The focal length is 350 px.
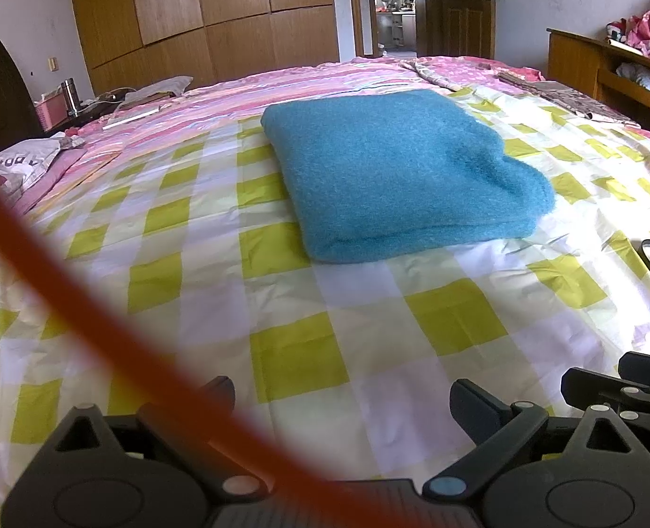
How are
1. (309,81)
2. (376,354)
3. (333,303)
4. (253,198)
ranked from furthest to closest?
1. (309,81)
2. (253,198)
3. (333,303)
4. (376,354)

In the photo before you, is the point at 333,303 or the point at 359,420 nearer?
the point at 359,420

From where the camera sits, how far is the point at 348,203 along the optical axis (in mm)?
252

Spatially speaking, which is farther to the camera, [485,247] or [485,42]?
[485,42]

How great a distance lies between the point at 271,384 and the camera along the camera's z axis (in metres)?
0.200

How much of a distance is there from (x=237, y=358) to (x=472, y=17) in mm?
2943

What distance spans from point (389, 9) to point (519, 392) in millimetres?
6389

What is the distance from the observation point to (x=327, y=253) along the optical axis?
10.15 inches

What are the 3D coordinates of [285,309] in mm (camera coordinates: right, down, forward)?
(-28, 32, 248)

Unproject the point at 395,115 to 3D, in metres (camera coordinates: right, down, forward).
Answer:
(0.068, -0.151, 0.329)

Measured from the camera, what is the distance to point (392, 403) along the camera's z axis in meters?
0.181

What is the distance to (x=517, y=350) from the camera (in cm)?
19.7

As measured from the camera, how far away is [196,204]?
384 mm

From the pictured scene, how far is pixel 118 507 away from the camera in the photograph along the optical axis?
4.4 cm

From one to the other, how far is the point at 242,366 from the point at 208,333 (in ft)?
0.141

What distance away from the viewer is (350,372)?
200 mm

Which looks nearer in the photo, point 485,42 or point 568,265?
point 568,265

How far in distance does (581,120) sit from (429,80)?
0.406 meters

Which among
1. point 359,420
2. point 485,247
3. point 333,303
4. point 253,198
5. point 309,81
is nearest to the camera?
point 359,420

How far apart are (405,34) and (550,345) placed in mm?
5996

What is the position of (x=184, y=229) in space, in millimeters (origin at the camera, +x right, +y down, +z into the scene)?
(-146, -38, 345)

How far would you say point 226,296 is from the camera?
0.868ft

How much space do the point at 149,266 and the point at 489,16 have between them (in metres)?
2.719
